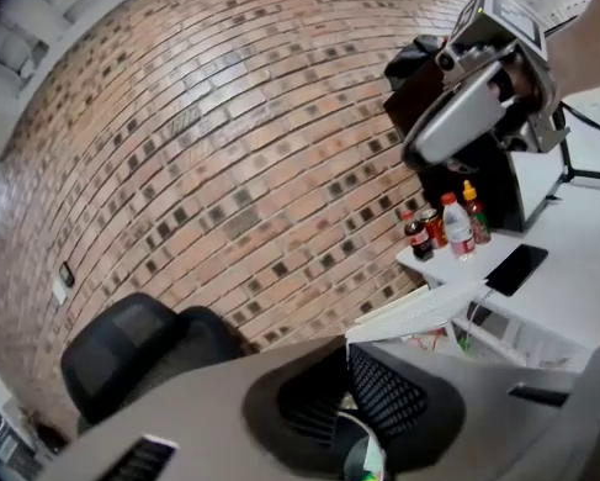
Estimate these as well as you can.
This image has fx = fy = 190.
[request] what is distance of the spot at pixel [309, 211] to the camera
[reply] Its depth is about 544 mm.
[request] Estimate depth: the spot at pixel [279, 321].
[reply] The spot at pixel [279, 321] sits about 581 mm away.
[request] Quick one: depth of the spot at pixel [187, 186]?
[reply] Around 508 mm.
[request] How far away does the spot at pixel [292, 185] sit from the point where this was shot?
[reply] I'd say 531 mm.
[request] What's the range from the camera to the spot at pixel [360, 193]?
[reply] I'd say 547 mm.
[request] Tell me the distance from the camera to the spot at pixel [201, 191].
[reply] 514 mm, roughly.
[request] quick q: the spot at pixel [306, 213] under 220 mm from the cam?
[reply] No
